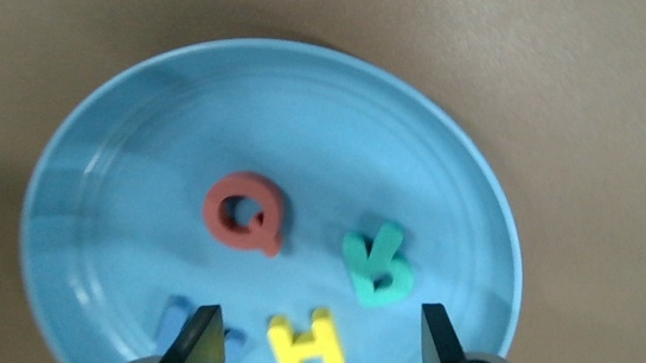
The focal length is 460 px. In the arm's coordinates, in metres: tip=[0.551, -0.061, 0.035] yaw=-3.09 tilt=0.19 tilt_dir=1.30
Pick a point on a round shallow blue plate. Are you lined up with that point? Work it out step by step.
Round shallow blue plate: at (362, 153)
Going straight down, the gripper lands at: (331, 266)
Gap right in the picture ~ 0.014 m
Gap up in the picture ~ 0.051 m
Picture right, in the arm's axes = (cos(yaw), sin(yaw)) = (cos(-3.09), sin(-3.09)) = (-0.999, -0.052)
Picture up, in the arm's axes = (-sin(yaw), cos(yaw)) = (0.052, -0.999)
Move = gap right * picture right + gap up * picture up = 0.014 * (-0.999, -0.052) + 0.051 * (0.052, -0.999) = (-0.011, -0.052) m
Target = tip + move = (0.551, -0.061) + (-0.011, -0.052) = (0.540, -0.113) m
Length of the move = sqrt((-0.011)**2 + (-0.052)**2) = 0.053 m
Lined up (within 0.02 m)? 0.053 >= 0.02, so no
